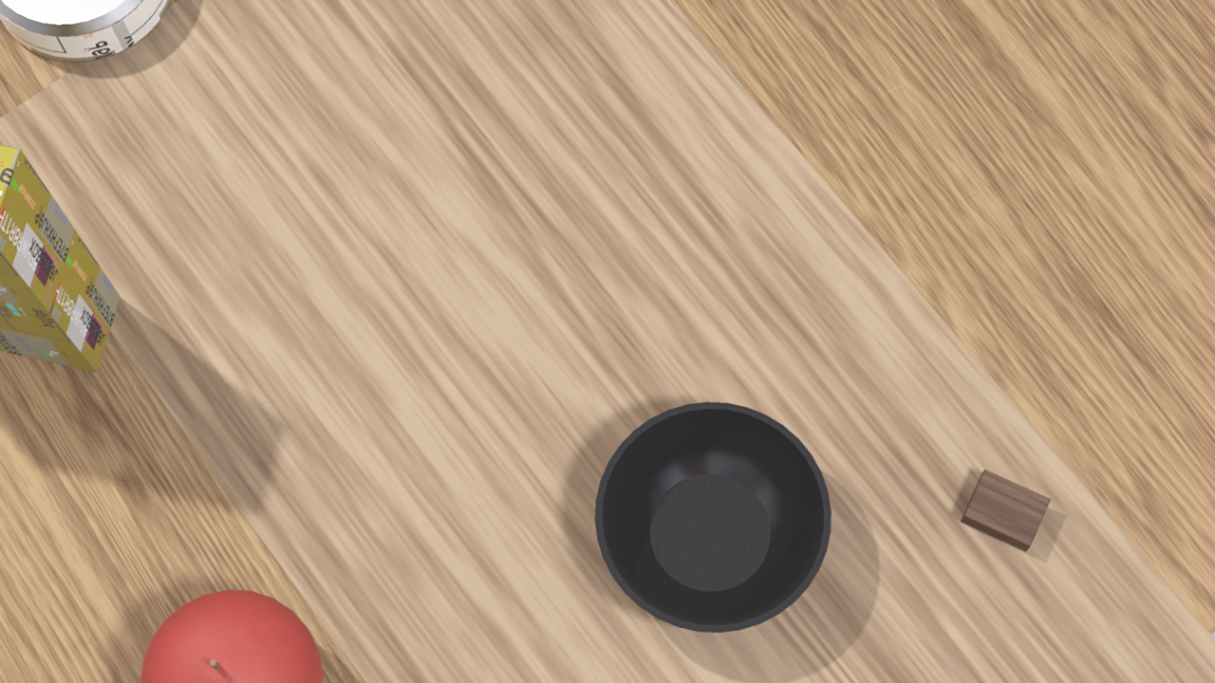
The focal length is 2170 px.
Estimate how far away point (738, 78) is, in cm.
99.4
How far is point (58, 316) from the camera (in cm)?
88.4
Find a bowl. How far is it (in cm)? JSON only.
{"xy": [713, 517], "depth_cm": 92.5}
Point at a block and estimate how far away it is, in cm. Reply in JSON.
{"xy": [1005, 510], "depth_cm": 91.7}
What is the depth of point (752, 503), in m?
0.927
